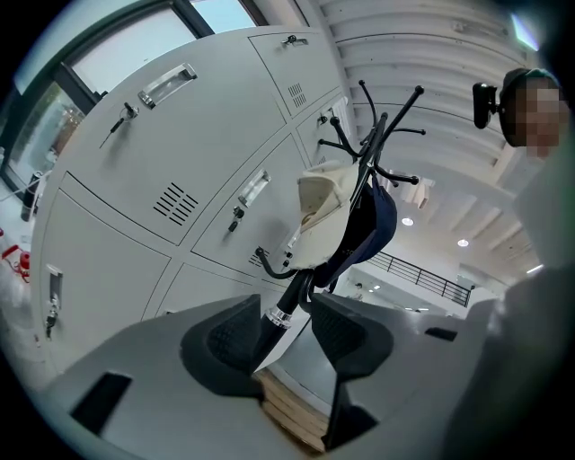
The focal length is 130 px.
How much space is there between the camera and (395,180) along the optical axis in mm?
256

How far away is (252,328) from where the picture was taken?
0.083m

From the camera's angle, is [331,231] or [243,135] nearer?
[331,231]

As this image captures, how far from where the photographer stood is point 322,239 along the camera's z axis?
20.6 centimetres

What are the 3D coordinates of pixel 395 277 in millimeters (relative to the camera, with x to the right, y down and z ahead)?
(4548, 1965, 4618)

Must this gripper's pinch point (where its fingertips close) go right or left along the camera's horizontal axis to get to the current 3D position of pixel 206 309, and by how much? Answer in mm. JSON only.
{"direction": "left", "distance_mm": 55}

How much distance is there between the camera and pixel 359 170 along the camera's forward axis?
266 mm

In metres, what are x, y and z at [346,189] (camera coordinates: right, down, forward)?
(0.101, -0.070, 0.214)

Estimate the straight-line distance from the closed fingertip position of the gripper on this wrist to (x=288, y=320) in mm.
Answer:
142

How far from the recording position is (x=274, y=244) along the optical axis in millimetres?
466

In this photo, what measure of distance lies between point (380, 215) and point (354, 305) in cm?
21.1

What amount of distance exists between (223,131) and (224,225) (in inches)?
8.05

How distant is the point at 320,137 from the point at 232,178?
1.253 feet

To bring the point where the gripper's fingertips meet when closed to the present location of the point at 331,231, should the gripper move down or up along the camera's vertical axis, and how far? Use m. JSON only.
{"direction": "up", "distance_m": 0.052}

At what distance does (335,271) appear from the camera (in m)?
0.192

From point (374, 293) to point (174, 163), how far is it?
731.3 centimetres

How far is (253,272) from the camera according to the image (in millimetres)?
436

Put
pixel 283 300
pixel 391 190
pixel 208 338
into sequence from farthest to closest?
pixel 391 190 > pixel 283 300 > pixel 208 338

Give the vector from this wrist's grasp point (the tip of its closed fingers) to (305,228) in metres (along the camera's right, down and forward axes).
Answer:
(0.025, -0.056, 0.138)

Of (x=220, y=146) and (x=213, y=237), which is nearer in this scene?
(x=220, y=146)

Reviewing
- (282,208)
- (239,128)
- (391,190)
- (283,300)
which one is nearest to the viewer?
(283,300)

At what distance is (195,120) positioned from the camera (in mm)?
177

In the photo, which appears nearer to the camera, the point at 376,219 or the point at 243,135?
the point at 376,219

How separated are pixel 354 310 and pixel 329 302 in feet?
0.060

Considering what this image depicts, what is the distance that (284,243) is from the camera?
1.660 ft

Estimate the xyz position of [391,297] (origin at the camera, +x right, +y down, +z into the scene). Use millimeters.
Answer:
(4562, 2963, 4714)

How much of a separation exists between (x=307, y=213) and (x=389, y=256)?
6479mm
